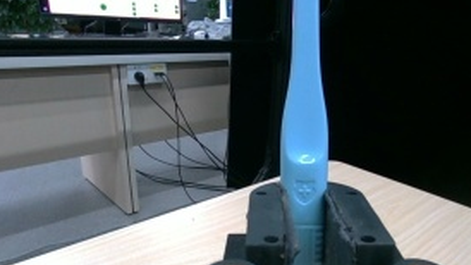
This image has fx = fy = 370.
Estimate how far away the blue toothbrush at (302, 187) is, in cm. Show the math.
True size ≈ 1.1 cm
Edges: (282, 187), (325, 187)
Apparent size = 325 - 282 = 43 px
Distance = focal length · true size / apparent size = 370 · 1.1 / 43 = 9.5 cm
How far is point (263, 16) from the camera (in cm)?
125.4
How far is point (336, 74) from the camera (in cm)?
121.6
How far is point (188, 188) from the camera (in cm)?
182.8
